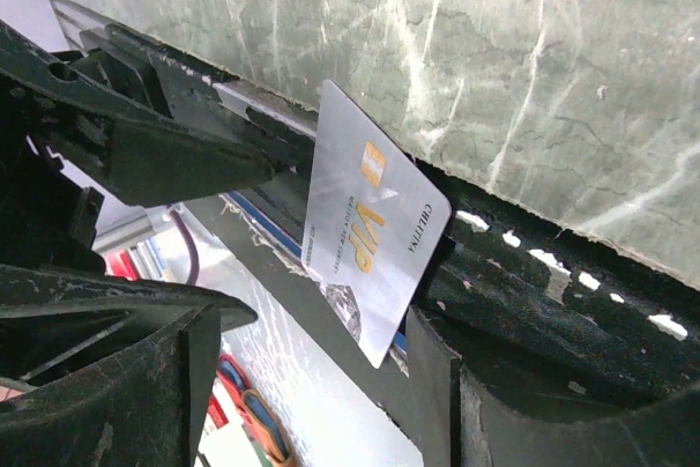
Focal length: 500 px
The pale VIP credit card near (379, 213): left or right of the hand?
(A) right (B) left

A

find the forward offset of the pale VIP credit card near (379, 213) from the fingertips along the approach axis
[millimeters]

17 mm

